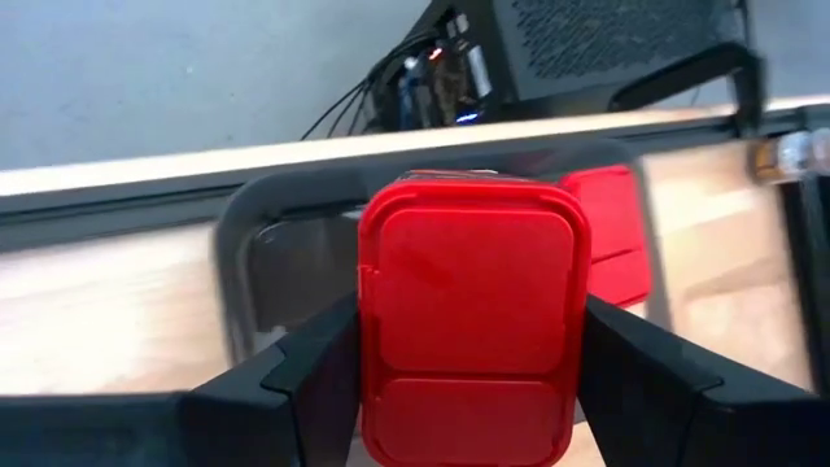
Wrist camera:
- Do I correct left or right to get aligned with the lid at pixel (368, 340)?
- left
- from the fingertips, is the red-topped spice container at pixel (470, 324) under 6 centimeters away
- yep
